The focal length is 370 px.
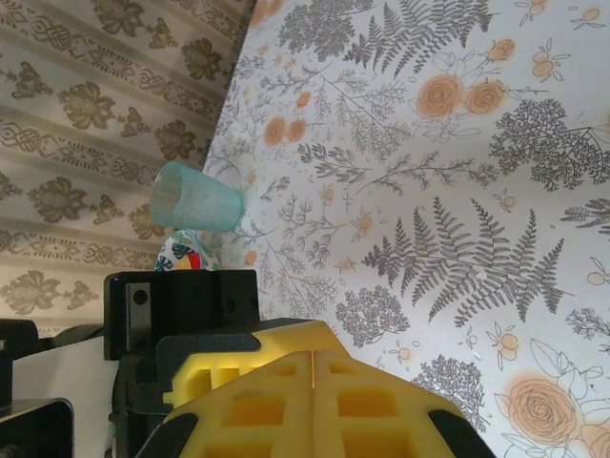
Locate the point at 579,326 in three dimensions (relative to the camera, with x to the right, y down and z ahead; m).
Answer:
(0.171, 0.061, 0.231)

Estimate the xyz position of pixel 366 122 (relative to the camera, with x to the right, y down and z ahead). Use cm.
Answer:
(6.0, -10.8, 37.7)

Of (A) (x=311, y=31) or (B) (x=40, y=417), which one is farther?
(A) (x=311, y=31)

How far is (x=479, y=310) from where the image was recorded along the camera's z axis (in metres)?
0.272

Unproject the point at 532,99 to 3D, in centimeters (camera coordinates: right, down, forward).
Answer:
(16.7, -9.6, 27.4)

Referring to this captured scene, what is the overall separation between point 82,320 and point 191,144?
33.6cm

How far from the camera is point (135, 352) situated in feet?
0.462

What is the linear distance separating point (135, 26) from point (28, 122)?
203 mm

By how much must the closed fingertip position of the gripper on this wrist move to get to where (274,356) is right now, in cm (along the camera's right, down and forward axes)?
(-1.1, 0.3, 2.1)

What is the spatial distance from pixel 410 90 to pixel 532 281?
0.201 metres

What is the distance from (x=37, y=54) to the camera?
47.4 cm

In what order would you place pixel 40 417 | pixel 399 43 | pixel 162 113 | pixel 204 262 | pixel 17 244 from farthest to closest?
1. pixel 162 113
2. pixel 17 244
3. pixel 204 262
4. pixel 399 43
5. pixel 40 417

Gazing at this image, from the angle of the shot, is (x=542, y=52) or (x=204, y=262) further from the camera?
(x=204, y=262)

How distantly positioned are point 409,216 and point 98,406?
0.262m

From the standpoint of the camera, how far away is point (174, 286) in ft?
0.528

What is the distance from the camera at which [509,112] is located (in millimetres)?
284

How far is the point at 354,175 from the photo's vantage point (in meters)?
0.375

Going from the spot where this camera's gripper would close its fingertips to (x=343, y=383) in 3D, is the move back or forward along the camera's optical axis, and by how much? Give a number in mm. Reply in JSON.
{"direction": "back", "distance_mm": 20}

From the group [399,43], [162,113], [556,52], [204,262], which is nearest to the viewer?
[556,52]

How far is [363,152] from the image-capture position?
0.372 meters

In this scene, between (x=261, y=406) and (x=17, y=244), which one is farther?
(x=17, y=244)

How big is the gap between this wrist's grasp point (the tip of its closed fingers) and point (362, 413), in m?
0.022

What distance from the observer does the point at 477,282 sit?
277 mm

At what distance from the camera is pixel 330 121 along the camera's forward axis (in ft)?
1.351

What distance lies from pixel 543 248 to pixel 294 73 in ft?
1.157

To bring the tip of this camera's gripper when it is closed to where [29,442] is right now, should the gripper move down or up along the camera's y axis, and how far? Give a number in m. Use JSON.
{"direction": "down", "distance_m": 0.024}

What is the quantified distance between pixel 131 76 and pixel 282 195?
32.0cm
